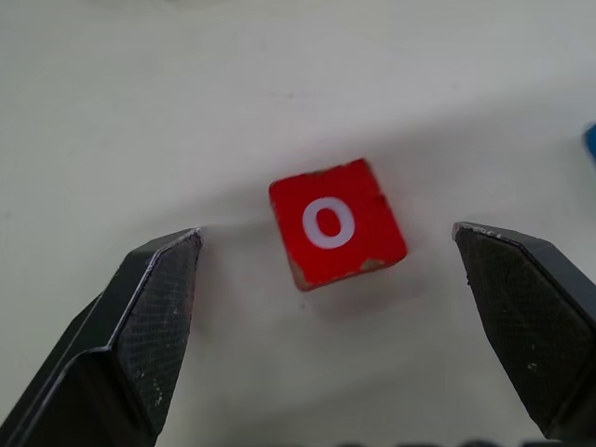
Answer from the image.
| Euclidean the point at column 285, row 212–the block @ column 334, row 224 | 1.3cm |
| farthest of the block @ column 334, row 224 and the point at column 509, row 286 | The block @ column 334, row 224 |
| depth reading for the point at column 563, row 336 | 6.2cm |
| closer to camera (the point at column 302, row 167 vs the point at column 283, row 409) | The point at column 283, row 409 |
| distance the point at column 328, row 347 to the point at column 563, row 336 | 5.1cm |
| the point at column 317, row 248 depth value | 9.5cm |
